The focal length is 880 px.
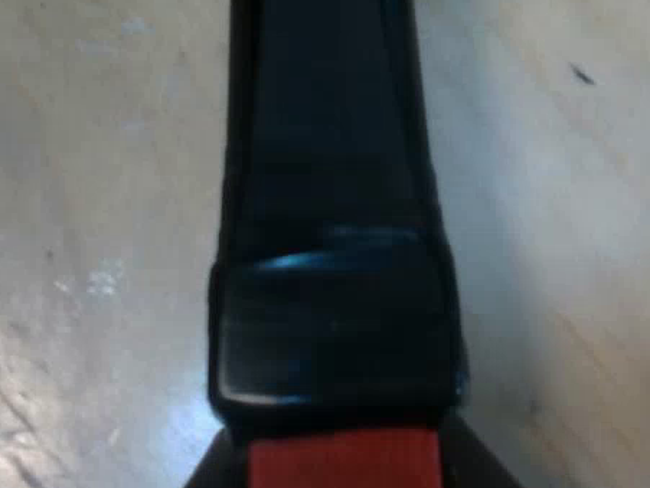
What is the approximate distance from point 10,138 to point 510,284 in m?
0.079

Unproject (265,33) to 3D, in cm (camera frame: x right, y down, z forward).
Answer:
(-0.7, -2.3, 9.9)

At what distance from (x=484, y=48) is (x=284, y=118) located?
0.055 metres

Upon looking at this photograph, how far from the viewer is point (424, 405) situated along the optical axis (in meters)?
0.086

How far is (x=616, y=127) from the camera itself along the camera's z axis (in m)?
0.136

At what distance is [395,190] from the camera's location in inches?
3.62

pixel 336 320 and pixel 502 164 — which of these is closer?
pixel 336 320

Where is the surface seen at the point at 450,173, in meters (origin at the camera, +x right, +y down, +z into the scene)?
(0.019, -0.011, 0.134)

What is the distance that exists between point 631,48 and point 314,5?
0.204ft

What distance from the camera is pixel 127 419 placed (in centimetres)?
12.7

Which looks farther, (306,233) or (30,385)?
(30,385)

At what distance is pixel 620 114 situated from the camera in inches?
5.36

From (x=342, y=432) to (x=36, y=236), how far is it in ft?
0.220

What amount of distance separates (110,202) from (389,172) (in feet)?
0.185

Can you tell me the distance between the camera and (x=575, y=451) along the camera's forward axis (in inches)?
4.95

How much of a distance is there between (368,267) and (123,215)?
5.6 cm

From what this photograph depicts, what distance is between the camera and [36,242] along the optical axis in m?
0.132

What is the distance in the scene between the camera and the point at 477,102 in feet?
0.448

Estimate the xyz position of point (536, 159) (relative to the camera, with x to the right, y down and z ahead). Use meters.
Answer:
(0.032, -0.013, 0.135)

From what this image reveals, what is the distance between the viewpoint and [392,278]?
89mm
